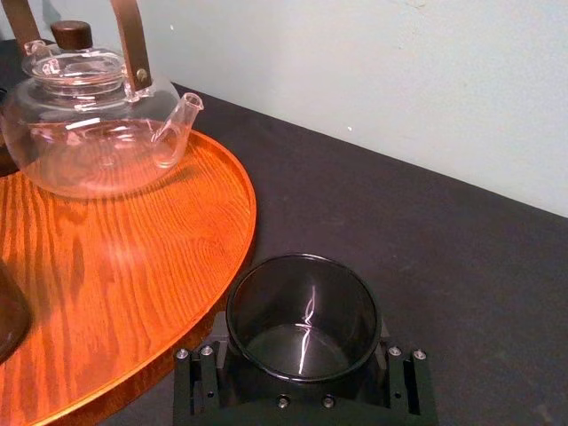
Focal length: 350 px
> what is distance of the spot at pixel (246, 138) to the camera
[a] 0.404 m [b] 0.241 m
a
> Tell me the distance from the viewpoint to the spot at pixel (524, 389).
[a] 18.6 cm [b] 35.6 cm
a
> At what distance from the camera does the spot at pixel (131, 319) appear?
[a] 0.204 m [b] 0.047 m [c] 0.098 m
a
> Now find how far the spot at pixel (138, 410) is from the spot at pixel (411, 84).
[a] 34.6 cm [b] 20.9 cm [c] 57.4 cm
a
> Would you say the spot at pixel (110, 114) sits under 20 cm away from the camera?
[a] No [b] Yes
a
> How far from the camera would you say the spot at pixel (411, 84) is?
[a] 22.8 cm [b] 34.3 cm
b
